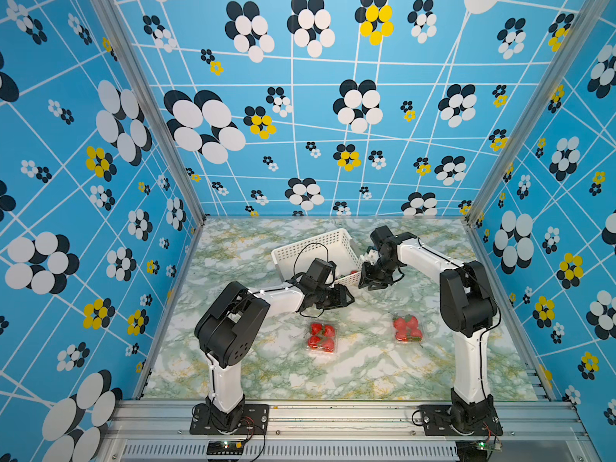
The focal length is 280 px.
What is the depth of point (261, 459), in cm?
70.1
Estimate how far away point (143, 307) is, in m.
0.886
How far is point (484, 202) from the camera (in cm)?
115.7
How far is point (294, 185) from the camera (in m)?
1.146
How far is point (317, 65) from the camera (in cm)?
81.4
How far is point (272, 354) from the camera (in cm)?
86.7
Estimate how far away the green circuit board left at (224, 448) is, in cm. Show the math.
Opposite edges: (206, 448), (243, 448)
Physical size ≈ 9.7 cm
Apparent size = 243 - 206 = 37 px
Depth = focal length × physical size / apparent size = 280 × 9.7 / 37 = 73.4 cm
